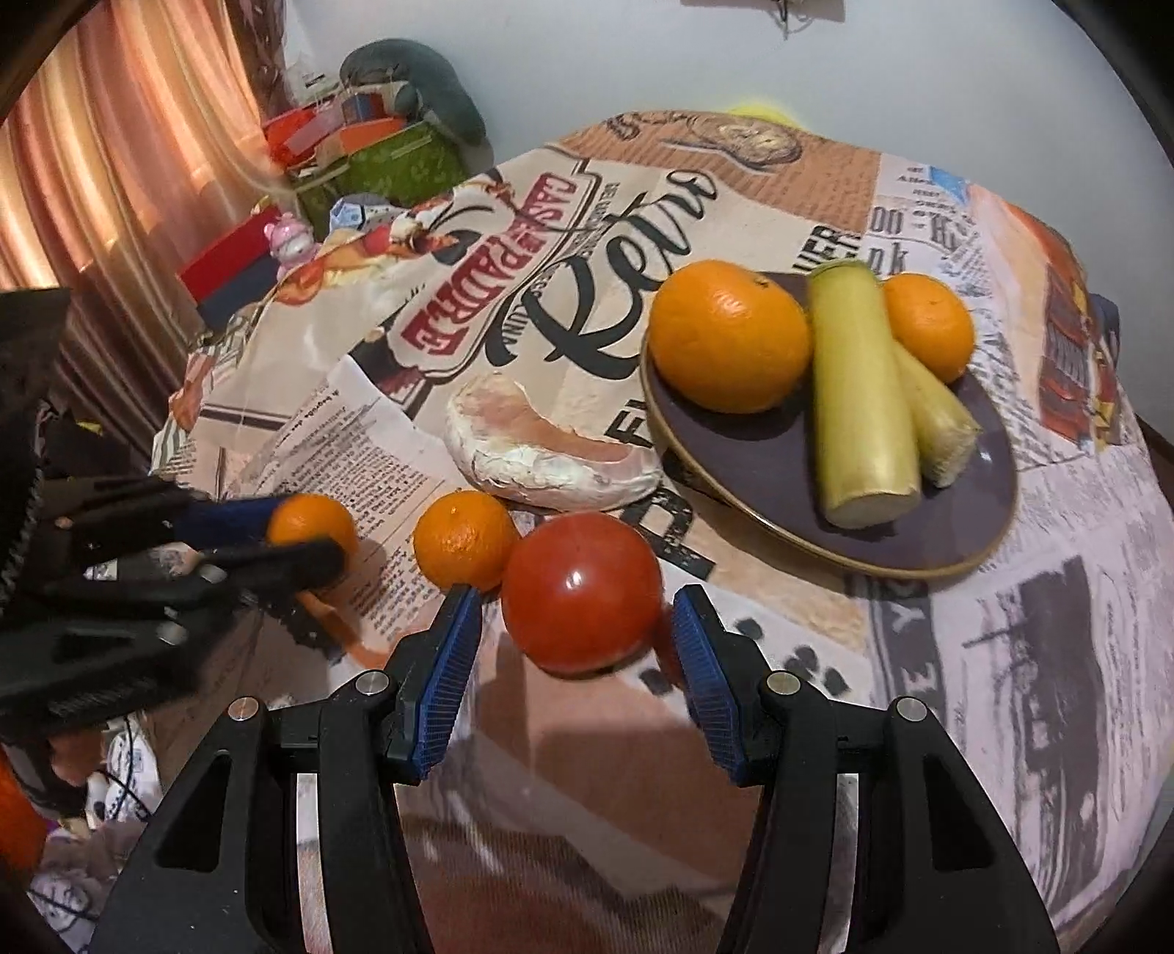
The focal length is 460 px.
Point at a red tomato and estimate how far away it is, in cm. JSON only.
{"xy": [580, 588], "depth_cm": 11.8}
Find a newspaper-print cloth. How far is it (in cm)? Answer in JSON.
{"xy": [577, 820], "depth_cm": 10.6}
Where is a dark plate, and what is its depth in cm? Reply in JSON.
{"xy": [756, 459], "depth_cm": 16.5}
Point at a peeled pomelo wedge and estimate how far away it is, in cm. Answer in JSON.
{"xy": [503, 445], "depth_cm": 17.5}
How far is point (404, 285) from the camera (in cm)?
27.9
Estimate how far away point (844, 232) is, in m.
0.281
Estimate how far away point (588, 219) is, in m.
0.324
